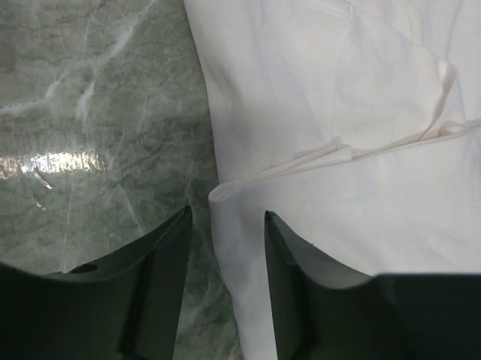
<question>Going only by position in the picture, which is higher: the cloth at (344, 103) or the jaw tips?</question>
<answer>In the picture, the cloth at (344, 103) appears higher than the jaw tips.</answer>
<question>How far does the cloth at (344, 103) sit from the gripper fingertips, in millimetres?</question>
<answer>127 millimetres from the fingertips.</answer>
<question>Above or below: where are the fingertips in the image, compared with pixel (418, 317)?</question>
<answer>In the image, the fingertips are above pixel (418, 317).</answer>
